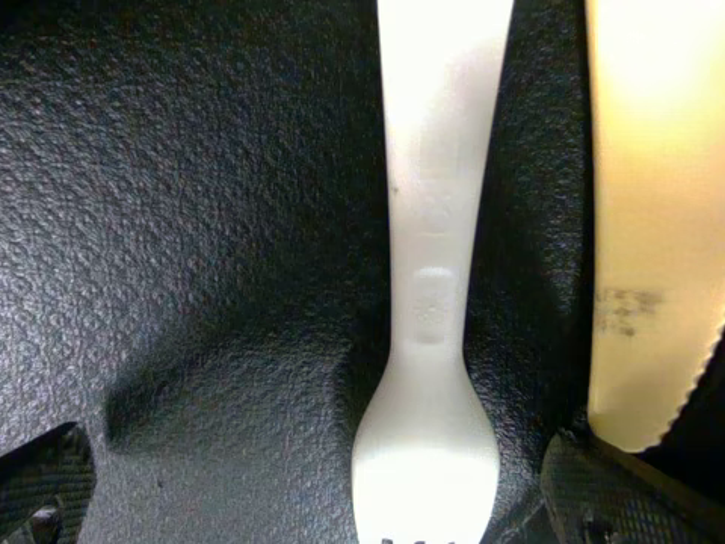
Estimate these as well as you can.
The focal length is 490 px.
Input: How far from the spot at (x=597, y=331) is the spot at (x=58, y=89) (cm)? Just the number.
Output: 10.6
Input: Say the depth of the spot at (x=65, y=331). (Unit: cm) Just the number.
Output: 9.3
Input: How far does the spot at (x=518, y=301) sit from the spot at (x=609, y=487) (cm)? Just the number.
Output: 3.3
